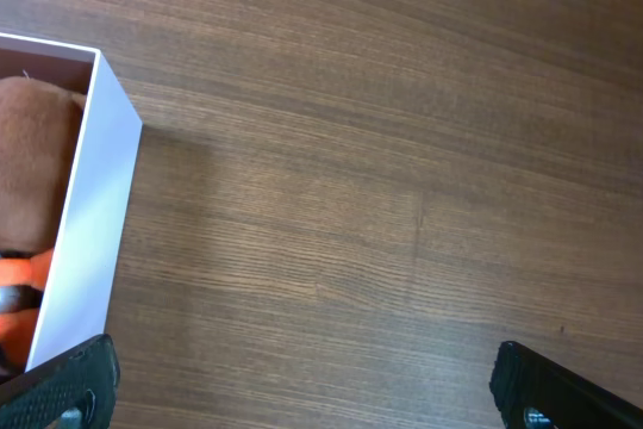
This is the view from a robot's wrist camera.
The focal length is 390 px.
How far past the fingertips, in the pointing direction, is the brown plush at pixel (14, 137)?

Something like 128 mm.

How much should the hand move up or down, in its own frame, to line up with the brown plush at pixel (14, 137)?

Move 23 mm up.

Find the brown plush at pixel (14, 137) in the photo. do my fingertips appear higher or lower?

In the photo, the fingertips appear lower than the brown plush at pixel (14, 137).

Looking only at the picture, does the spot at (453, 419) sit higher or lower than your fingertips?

The spot at (453, 419) is lower in the picture.

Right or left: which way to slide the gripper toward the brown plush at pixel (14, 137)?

Left.

